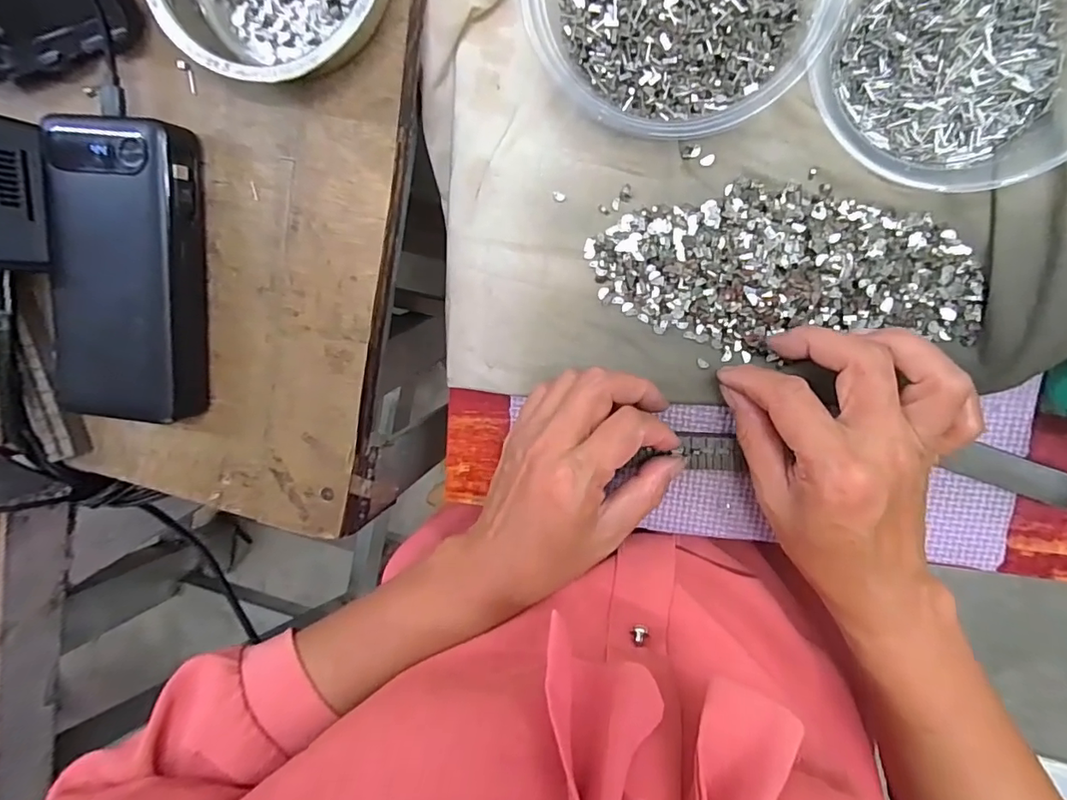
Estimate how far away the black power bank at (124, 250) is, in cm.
27.6
